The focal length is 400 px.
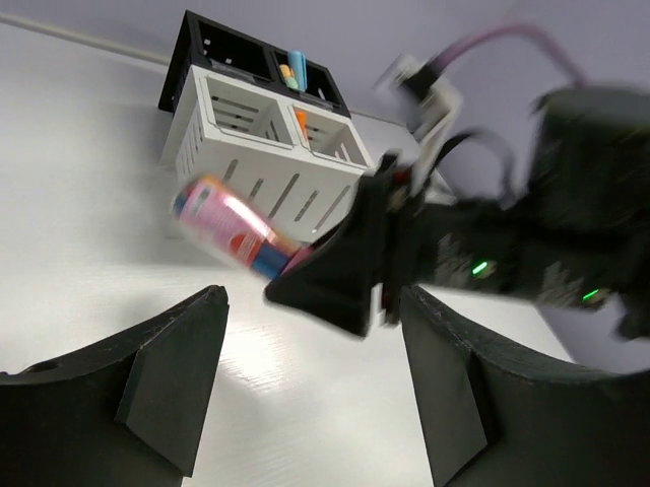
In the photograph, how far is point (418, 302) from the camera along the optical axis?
0.121 metres

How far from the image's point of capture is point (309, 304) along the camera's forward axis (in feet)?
0.835

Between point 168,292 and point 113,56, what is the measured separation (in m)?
0.368

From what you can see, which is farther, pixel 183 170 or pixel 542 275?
pixel 183 170

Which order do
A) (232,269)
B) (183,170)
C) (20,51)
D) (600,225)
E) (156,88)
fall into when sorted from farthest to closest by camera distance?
(156,88) → (20,51) → (232,269) → (183,170) → (600,225)

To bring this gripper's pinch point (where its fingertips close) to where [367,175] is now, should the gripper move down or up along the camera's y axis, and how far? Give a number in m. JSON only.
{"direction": "up", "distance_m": 0.056}

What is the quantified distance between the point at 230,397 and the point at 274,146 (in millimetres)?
217

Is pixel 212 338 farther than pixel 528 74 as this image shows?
No

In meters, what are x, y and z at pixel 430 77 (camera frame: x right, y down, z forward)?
(0.054, -0.091, 0.209)

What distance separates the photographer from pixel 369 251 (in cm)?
22.3

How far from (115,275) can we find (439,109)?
29.1 cm

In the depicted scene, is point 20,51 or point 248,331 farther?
point 20,51

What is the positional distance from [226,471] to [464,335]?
0.268 metres

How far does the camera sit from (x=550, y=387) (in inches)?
1.93

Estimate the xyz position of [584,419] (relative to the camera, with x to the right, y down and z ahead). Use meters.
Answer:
(0.031, 0.021, 0.048)

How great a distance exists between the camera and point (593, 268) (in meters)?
0.206

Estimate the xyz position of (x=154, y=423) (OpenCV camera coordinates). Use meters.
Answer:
(-0.038, 0.039, 0.088)

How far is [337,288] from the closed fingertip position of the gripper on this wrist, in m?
0.098

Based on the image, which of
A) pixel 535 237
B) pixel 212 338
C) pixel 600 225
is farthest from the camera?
pixel 535 237

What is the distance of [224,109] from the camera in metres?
0.395

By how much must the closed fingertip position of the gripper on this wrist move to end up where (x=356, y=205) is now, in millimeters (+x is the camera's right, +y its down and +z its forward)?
(22, -40, 66)

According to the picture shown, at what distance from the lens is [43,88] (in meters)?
0.426

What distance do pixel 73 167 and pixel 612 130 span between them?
42.9cm

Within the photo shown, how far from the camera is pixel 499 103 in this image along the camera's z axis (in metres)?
0.822

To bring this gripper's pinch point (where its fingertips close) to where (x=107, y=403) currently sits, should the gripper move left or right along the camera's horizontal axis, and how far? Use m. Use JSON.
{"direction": "left", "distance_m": 0.033}

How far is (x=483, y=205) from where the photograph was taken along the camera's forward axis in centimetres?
22.3

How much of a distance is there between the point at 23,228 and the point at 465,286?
0.345m
